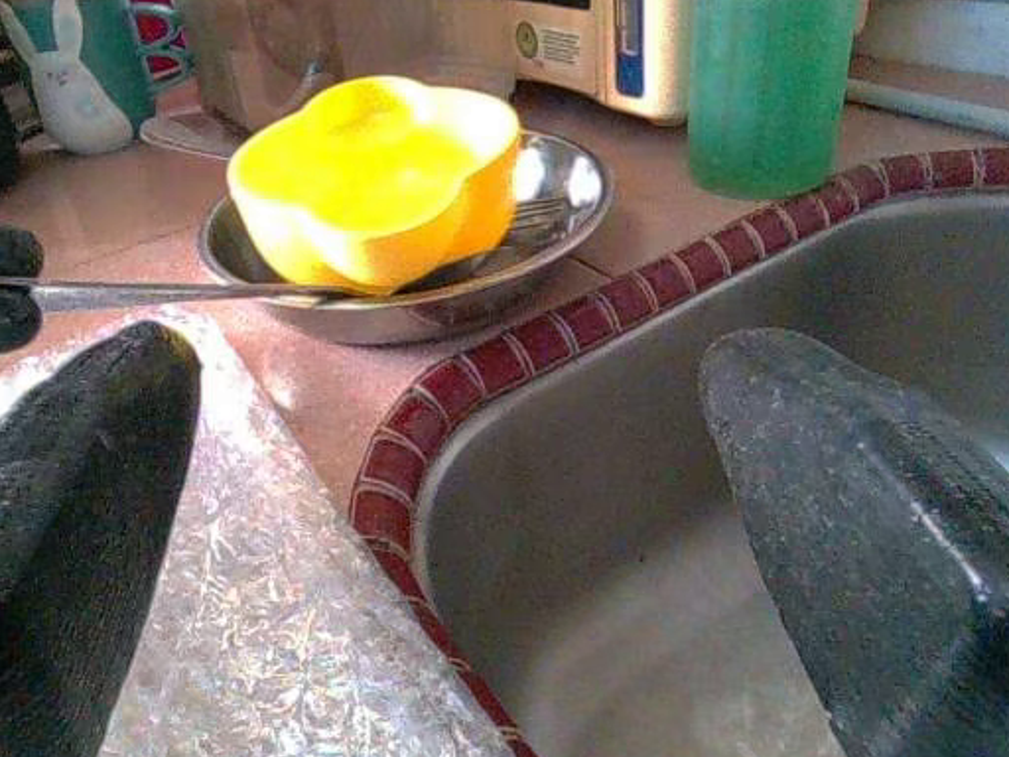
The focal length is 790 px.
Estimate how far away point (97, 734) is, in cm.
7.1
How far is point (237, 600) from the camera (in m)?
0.174
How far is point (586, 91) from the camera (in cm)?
39.8
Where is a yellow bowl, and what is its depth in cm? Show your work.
Pixel: (371, 176)
Edges: (251, 238), (518, 121)
Apparent size = √((518 - 251)² + (238 - 121)²) = 292 px
Real size ≈ 10.4 cm
Depth = focal length × real size / apparent size = 790 × 10.4 / 292 = 28.1 cm
